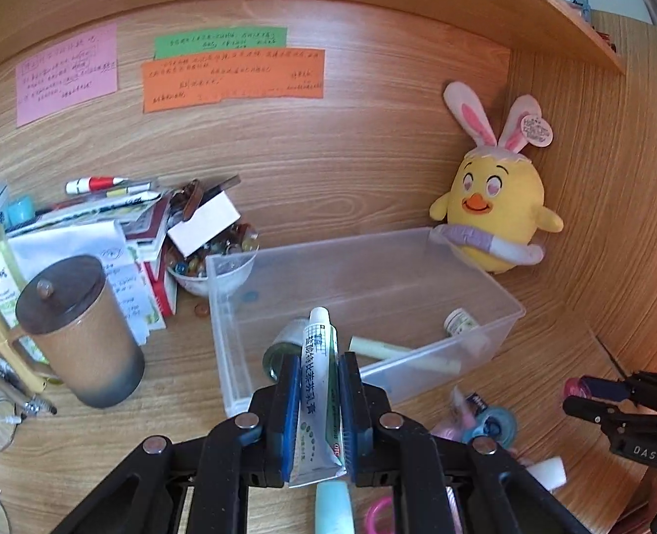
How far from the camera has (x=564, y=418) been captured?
0.678 ft

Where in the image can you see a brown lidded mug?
[78, 332]

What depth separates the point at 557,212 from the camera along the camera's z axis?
35.4cm

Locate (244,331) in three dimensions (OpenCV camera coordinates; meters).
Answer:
(-0.086, 0.065, 0.297)

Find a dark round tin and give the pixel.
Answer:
(291, 339)

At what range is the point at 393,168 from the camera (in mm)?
415

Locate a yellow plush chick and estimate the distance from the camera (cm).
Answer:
(493,209), 34.5 cm

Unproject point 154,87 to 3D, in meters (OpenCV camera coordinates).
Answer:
(-0.186, -0.200, 0.249)

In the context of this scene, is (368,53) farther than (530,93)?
No

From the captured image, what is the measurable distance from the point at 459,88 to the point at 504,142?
10.1 centimetres

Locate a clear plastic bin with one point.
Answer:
(478, 356)

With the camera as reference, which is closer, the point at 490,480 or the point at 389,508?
the point at 490,480

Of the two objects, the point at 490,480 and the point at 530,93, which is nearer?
the point at 490,480

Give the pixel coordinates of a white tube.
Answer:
(332,530)

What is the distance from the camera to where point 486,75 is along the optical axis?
1.189 feet

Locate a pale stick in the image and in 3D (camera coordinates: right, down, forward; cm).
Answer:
(384, 345), at (5.2, 7.2, 27.1)

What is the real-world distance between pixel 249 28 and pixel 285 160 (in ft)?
0.569

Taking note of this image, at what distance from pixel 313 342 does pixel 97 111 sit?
0.345 metres

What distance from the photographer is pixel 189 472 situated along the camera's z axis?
5.6 centimetres

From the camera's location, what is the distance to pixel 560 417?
0.686 feet

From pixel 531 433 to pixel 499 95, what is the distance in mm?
484

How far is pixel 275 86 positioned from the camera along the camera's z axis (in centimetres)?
30.1

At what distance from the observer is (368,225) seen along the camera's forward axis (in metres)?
0.452
